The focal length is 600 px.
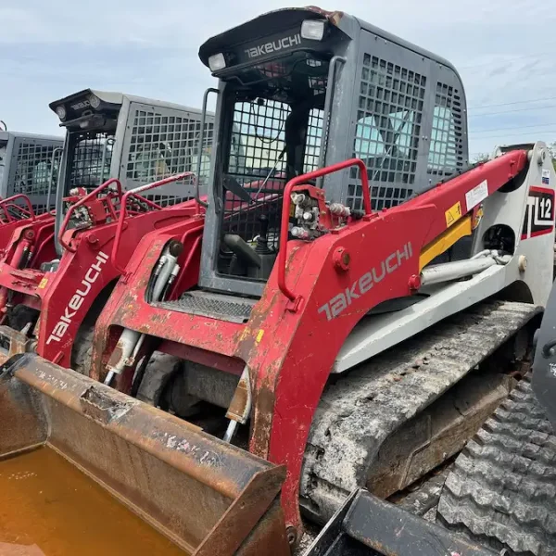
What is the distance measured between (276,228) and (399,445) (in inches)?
75.7

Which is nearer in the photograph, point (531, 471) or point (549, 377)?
point (549, 377)

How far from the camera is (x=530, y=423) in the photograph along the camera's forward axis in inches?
93.0

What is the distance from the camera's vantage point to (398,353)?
10.1 feet

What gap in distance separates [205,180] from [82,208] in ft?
4.72

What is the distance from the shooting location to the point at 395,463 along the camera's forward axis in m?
2.68

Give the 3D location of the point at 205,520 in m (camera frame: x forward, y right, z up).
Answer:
(2.39, -0.29, -0.97)

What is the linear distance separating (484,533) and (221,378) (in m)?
1.56

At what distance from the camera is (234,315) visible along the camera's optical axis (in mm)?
3020

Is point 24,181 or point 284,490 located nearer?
point 284,490

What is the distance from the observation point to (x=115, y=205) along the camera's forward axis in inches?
211

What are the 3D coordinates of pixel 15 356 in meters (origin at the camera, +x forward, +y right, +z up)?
(3.24, -1.42, -0.42)

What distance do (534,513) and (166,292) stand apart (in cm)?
245

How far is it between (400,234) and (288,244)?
21.5 inches

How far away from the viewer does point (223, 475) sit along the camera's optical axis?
206cm

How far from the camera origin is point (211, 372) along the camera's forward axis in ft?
10.6

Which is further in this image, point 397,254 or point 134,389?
point 134,389

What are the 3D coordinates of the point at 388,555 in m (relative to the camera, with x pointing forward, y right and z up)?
(1.79, 0.33, -0.83)

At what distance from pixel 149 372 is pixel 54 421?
57 centimetres

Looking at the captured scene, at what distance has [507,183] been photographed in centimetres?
394

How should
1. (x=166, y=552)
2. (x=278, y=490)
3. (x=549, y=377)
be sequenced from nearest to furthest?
(x=549, y=377) → (x=278, y=490) → (x=166, y=552)

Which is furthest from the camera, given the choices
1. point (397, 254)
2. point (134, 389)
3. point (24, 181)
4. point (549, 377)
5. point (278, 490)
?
point (24, 181)

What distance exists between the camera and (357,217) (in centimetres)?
281
